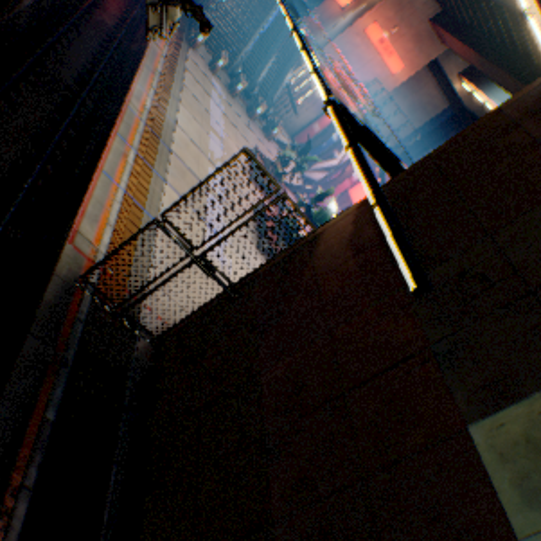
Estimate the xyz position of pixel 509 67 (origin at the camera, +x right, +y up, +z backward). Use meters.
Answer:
(13.61, 11.64, -34.34)

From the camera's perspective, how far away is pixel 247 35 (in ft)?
148

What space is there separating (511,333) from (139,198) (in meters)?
12.8

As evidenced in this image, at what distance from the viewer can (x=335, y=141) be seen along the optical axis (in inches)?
1741

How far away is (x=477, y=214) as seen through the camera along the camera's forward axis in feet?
32.0

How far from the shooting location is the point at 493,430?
22.9 feet

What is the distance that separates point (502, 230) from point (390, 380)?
292 centimetres

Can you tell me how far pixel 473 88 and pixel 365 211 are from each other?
3960 centimetres

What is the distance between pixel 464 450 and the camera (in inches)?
277

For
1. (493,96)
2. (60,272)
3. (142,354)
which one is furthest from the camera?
(493,96)

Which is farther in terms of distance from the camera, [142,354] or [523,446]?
[142,354]

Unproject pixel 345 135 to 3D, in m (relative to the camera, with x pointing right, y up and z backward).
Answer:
(1.33, 2.42, -10.54)

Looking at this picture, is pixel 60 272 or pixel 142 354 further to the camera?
pixel 142 354

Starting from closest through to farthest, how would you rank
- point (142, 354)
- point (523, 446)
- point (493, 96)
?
point (523, 446) < point (142, 354) < point (493, 96)

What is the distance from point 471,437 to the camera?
23.3 ft

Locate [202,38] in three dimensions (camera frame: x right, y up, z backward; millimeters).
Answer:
(-4452, 14732, -36741)

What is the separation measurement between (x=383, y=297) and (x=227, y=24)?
39374 millimetres

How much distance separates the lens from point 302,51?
1581 centimetres

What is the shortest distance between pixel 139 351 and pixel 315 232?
15.9 ft

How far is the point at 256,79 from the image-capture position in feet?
146

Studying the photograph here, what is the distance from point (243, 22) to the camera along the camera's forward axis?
45049mm

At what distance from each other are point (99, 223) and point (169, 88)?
1490 centimetres
